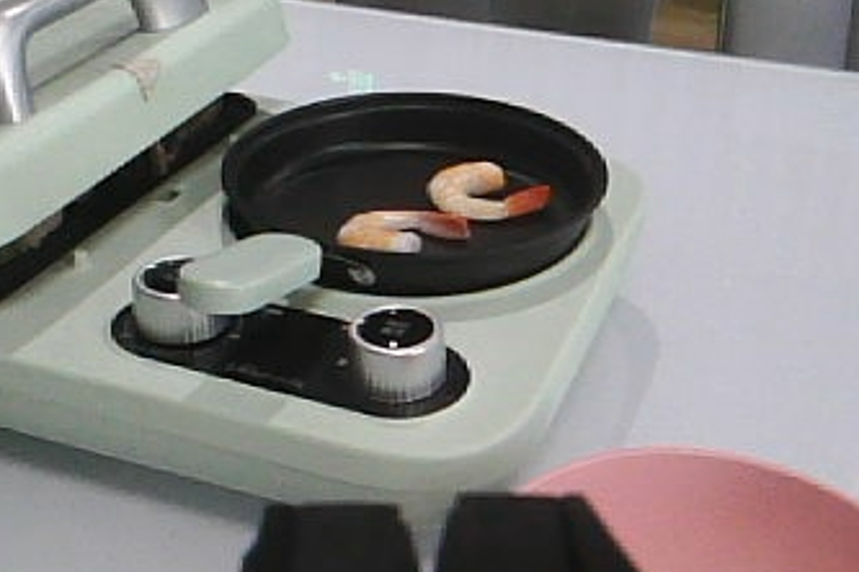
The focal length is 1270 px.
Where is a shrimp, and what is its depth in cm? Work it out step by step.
Pixel: (452, 189)
Endpoints: (429, 190), (550, 190)
Size in pixels = 550 - 429 = 121 px
Actual size ≈ 5.3 cm
Depth = focal length * actual size / size in pixels = 1270 * 5.3 / 121 = 55.6 cm
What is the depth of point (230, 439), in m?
0.416
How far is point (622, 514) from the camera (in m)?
0.405
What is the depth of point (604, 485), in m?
0.403
